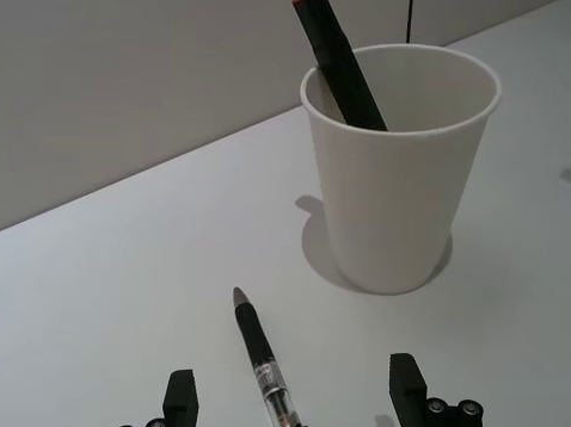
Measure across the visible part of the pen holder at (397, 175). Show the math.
Real span ≈ 13.1 cm
Opposite edges: (336, 264), (417, 46)
Span in pixels = √((417 − 336)² + (264 − 46)²) = 233 px
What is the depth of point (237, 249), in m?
0.319
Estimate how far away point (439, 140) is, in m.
0.191
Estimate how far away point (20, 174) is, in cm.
33.3
